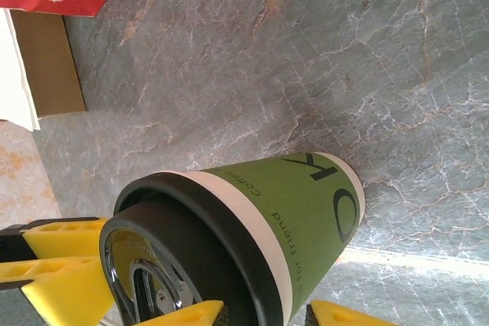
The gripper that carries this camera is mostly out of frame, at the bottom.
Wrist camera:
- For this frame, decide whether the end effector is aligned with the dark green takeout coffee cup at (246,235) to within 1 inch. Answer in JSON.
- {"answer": true}
